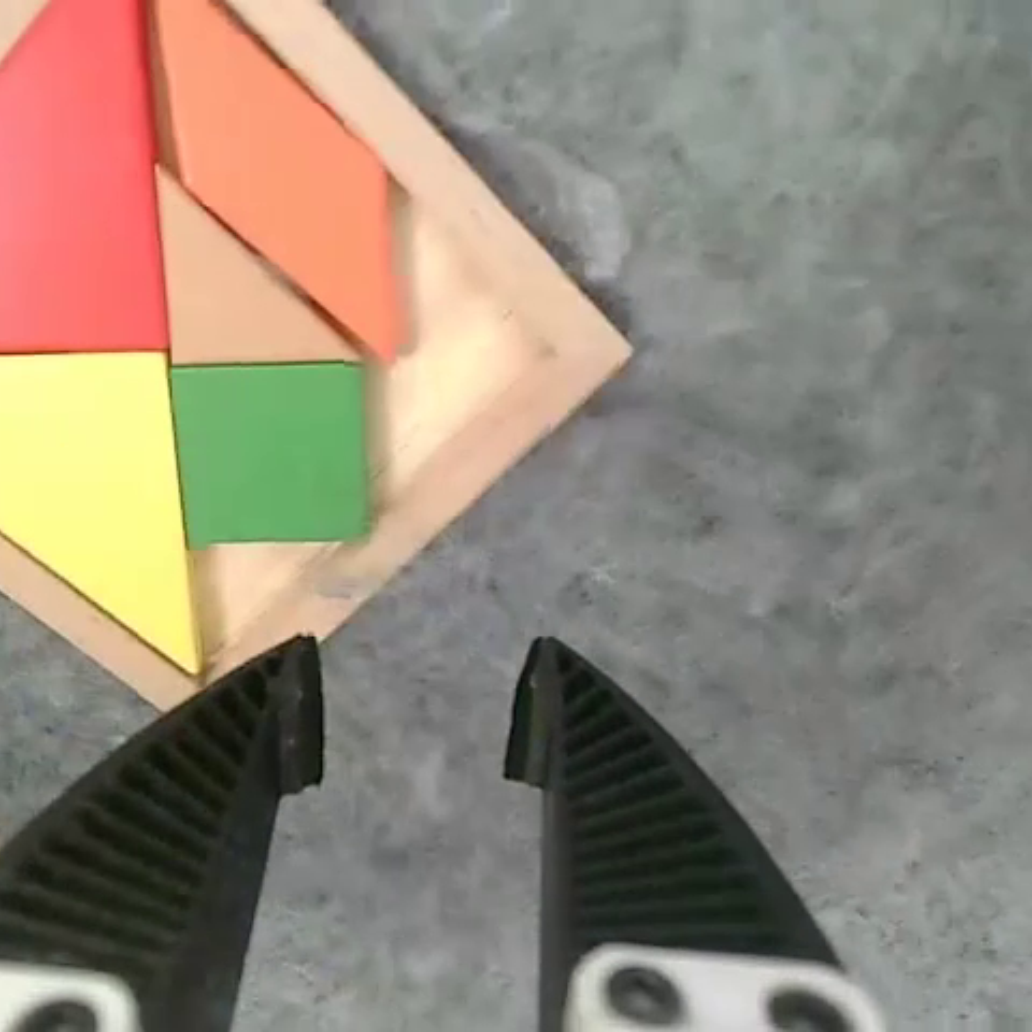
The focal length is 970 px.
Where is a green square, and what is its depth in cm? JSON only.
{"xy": [267, 452], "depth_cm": 18.4}
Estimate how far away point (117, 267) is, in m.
0.17
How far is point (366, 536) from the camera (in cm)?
19.5
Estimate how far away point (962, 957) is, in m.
0.26
